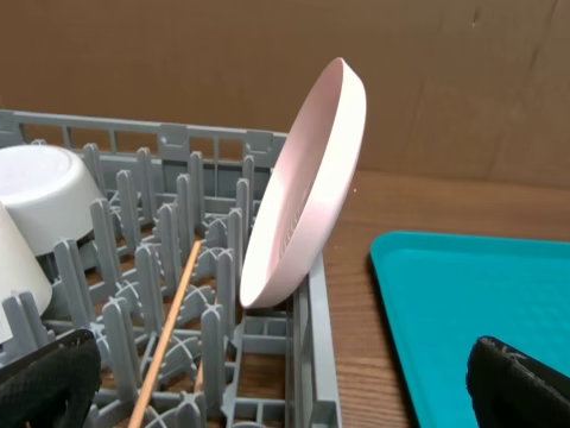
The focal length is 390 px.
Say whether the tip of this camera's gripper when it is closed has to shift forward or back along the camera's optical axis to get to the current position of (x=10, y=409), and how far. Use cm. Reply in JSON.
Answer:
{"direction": "back", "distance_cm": 3.0}

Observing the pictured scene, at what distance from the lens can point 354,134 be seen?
0.194 meters

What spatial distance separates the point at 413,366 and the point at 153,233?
286 millimetres

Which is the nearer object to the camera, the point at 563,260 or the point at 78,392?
the point at 78,392

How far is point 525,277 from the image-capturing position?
402 millimetres

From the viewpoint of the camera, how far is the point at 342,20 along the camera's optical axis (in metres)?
0.506

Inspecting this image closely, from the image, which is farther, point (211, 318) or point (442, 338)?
point (442, 338)

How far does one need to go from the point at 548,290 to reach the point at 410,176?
0.886 feet

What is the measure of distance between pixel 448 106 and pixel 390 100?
0.086 m

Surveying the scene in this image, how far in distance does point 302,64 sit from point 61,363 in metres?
0.523

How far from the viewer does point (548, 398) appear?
0.068m

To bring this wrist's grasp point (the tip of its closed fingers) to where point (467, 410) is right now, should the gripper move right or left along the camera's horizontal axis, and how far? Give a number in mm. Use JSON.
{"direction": "right", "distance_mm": 128}

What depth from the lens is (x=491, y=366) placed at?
8.6 centimetres

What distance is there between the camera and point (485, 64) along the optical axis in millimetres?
530

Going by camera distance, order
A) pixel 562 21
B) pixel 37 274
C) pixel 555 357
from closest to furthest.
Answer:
pixel 37 274
pixel 555 357
pixel 562 21

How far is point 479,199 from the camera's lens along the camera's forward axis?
0.560m

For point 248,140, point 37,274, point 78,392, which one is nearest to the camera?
point 78,392

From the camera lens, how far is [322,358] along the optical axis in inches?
6.79

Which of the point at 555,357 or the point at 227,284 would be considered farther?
the point at 555,357

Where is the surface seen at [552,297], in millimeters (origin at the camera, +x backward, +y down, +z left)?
(-378, 83, -265)

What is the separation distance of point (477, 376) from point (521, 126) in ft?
1.962

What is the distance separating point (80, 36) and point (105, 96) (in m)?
0.085

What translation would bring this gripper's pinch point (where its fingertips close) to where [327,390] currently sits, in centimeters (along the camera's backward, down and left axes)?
(-6.4, 3.9, -1.8)

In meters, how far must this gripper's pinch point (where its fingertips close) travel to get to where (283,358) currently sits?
0.213

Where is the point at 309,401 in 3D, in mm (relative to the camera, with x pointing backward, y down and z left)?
(-170, 83, -11)

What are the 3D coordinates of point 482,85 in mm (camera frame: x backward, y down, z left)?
(-544, -183, -280)

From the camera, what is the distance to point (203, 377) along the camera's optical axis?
0.226 metres
